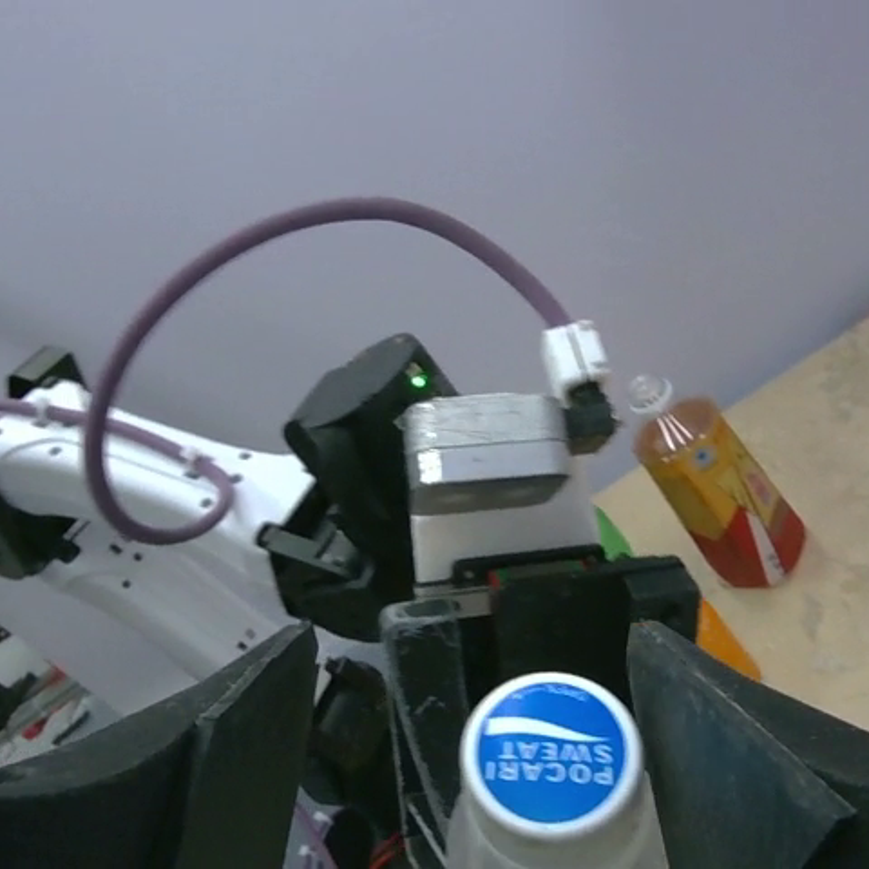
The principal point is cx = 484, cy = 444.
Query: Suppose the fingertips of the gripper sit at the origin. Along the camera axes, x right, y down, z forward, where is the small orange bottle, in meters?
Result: [0.180, 0.017, 0.399]
